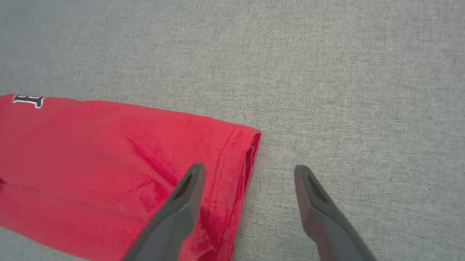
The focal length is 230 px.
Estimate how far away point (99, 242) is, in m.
0.184
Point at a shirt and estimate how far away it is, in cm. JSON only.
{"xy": [85, 169], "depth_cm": 17.9}
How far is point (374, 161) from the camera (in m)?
0.142
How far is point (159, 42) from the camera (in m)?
0.208
